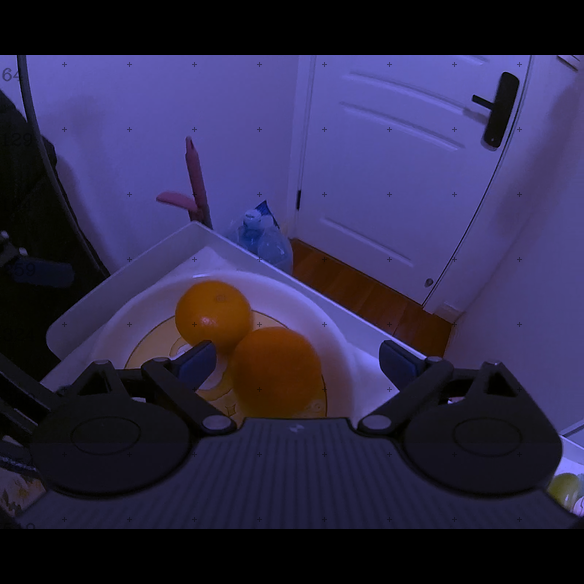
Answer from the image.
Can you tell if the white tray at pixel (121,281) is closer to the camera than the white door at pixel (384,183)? Yes
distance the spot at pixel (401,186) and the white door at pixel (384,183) 0.072 m
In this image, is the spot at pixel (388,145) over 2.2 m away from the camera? No
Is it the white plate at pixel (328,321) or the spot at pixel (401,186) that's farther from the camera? The spot at pixel (401,186)
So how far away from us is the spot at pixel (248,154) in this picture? 0.931 m
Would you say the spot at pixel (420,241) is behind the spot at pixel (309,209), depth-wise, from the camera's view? No
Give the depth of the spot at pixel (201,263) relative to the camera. 0.261 m
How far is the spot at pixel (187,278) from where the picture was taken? 0.216 m
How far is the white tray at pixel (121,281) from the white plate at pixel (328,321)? 0.187 m
